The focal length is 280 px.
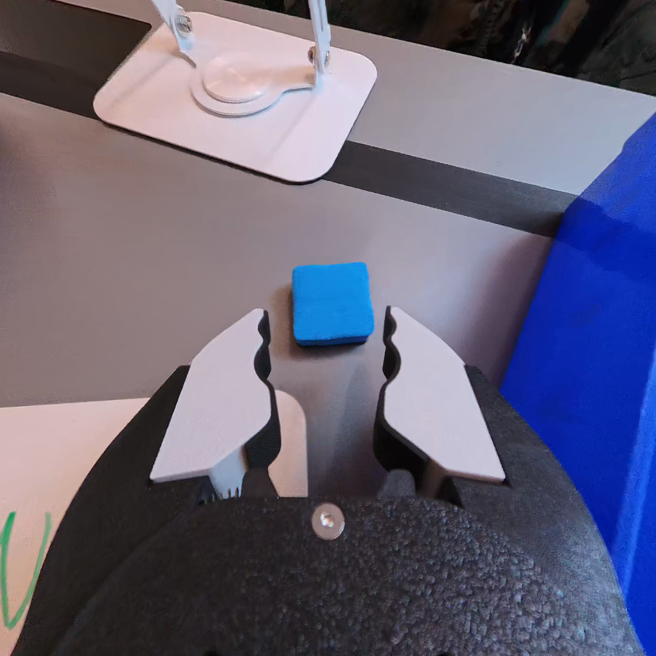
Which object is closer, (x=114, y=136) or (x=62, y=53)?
(x=114, y=136)

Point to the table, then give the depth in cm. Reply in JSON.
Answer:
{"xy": [142, 284], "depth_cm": 19.7}

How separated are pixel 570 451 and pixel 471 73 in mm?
338

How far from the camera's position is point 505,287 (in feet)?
0.648

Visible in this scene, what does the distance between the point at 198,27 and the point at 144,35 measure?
0.057 meters

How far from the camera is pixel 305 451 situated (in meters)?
0.163

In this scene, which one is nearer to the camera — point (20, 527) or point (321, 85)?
point (20, 527)

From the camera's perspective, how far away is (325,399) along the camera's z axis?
0.173m

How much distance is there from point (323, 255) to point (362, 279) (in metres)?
0.045

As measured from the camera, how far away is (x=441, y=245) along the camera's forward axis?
208mm

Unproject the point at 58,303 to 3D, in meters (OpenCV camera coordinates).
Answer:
(-0.188, -0.017, 0.192)

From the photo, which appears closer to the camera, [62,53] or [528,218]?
[528,218]

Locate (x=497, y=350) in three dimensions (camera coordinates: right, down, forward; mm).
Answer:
(113, 15, 183)

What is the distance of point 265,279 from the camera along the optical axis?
19.9 centimetres

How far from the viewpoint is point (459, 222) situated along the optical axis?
21.4 centimetres

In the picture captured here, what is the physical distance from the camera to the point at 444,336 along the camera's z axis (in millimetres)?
186

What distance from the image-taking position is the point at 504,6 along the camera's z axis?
1.336 m

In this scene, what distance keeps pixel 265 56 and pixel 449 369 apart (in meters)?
0.332

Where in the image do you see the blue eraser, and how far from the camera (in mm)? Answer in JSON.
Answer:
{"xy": [331, 305], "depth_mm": 171}
